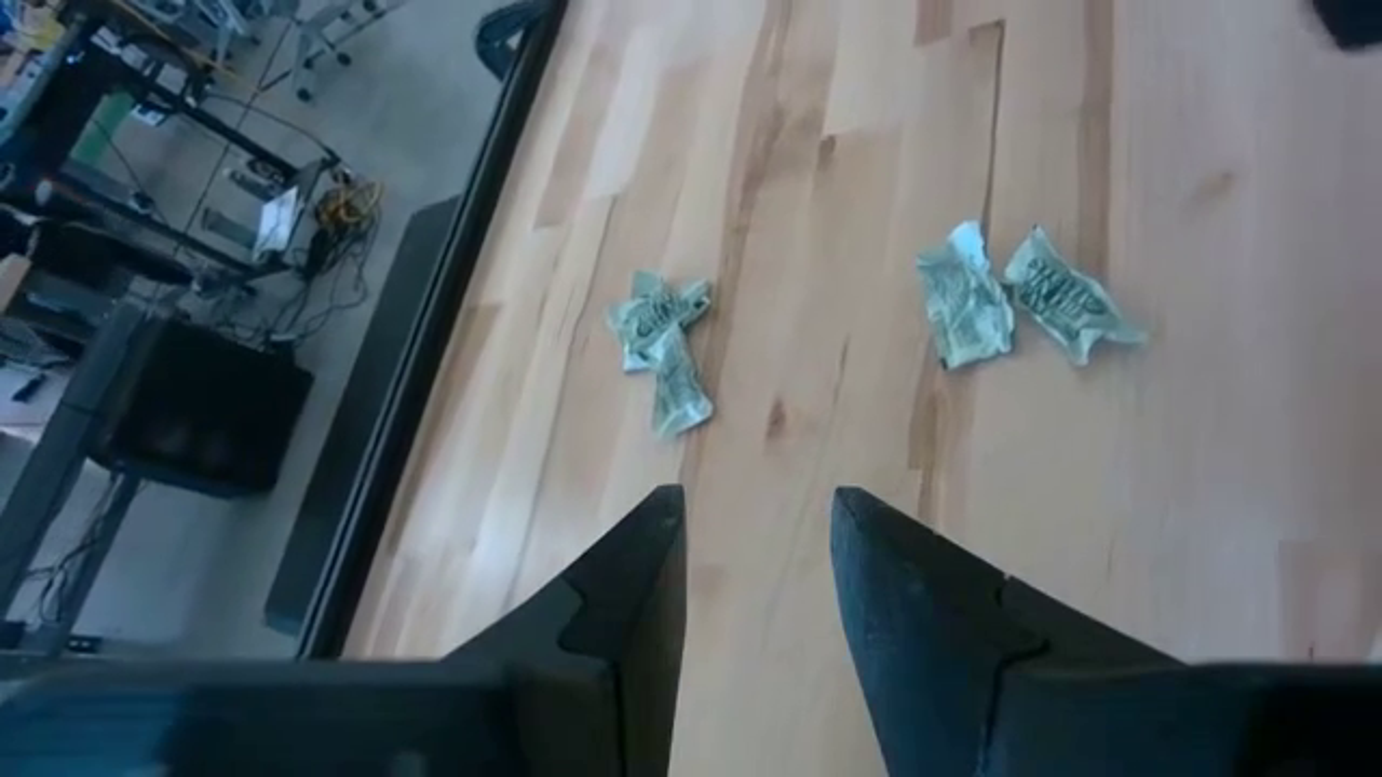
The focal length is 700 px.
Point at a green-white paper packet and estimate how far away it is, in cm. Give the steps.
Position in the image: (1059, 292)
Endpoints: (1043, 328), (1093, 280)
Span in pixels = sqrt((1093 - 1043)^2 + (328 - 280)^2) = 69 px
Physical span: about 2.4 cm
Distance from the camera = focal length * physical span / span in pixels = 700 * 2.4 / 69 = 24.3 cm
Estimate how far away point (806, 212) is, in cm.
34.4
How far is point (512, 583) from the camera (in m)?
0.362
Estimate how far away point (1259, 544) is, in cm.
19.8
